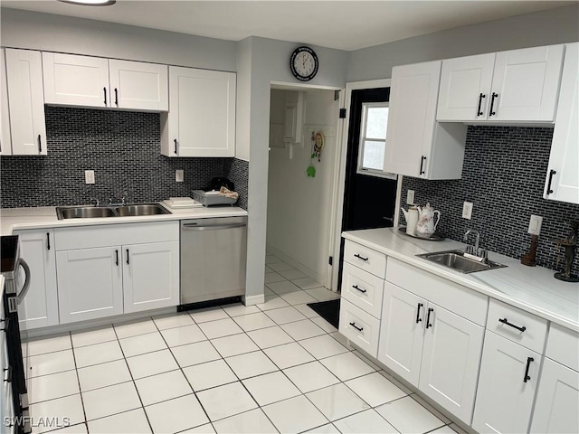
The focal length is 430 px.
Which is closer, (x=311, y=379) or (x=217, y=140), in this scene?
(x=311, y=379)

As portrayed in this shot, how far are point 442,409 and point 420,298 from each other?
2.23 ft

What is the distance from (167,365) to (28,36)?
2.52m

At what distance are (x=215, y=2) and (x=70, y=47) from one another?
130cm

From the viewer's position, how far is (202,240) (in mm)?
3645

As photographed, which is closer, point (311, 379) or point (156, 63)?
point (311, 379)

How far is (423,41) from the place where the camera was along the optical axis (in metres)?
3.18

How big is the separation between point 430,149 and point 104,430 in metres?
2.53

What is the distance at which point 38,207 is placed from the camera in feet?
11.5

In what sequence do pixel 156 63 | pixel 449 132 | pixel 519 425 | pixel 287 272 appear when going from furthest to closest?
pixel 287 272 > pixel 156 63 > pixel 449 132 > pixel 519 425

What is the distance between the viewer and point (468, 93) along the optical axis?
2.53 meters

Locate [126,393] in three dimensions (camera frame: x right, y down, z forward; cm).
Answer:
(-99, 107, 260)

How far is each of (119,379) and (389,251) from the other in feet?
6.26

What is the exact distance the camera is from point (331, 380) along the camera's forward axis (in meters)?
2.85

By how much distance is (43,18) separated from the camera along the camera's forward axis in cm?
306

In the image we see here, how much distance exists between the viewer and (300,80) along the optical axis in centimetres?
374

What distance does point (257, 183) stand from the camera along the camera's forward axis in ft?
12.4

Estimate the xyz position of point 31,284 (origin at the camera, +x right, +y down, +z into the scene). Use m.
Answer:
(-1.84, 0.48, 3.05)

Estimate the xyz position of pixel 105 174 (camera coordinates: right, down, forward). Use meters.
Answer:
(-1.61, -0.38, 3.74)

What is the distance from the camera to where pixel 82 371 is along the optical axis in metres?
2.80

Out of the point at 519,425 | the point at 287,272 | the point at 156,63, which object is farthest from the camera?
the point at 287,272

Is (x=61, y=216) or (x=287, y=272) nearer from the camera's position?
(x=61, y=216)

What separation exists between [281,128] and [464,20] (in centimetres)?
261
